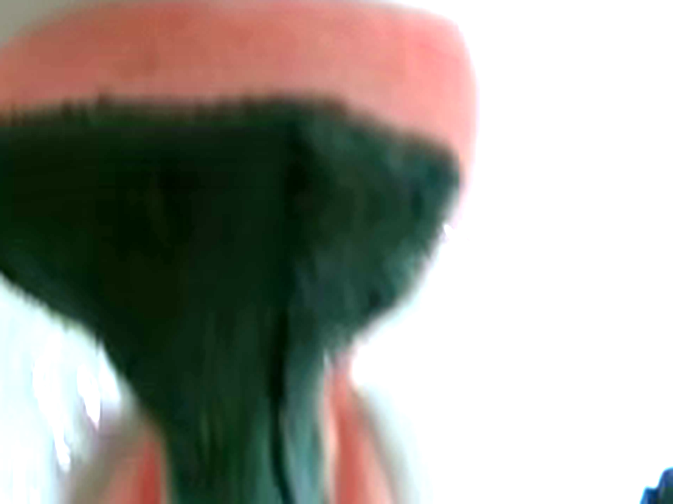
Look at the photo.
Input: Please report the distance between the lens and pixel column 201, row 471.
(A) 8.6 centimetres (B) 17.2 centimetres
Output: (A) 8.6 centimetres
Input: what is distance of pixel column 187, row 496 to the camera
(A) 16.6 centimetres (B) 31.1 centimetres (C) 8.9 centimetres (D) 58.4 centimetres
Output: (C) 8.9 centimetres
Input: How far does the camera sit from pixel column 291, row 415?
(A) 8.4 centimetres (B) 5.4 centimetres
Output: (A) 8.4 centimetres
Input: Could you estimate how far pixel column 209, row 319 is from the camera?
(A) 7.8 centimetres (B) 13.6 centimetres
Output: (A) 7.8 centimetres
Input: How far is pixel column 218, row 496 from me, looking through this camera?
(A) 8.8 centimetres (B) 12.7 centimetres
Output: (A) 8.8 centimetres
